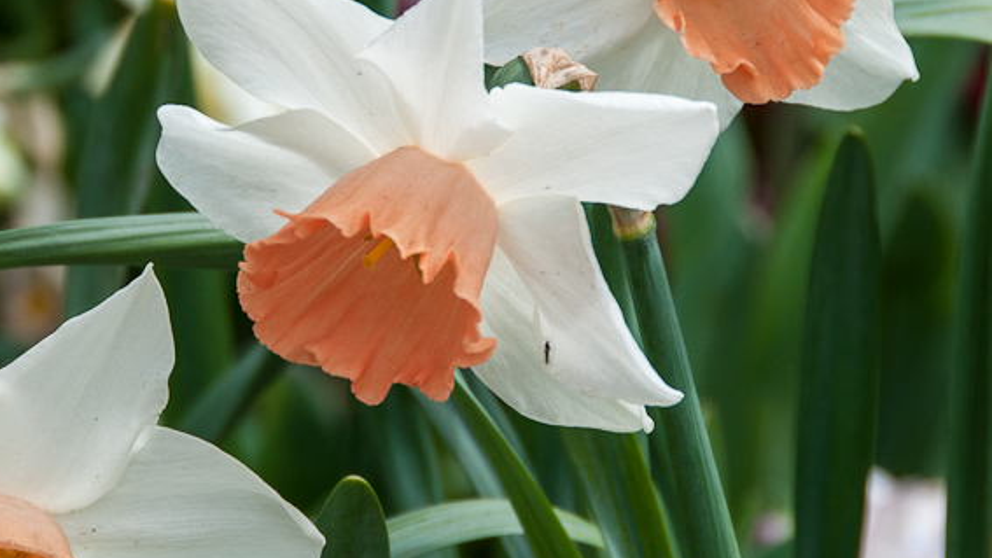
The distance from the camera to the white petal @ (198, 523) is 31.7 cm.
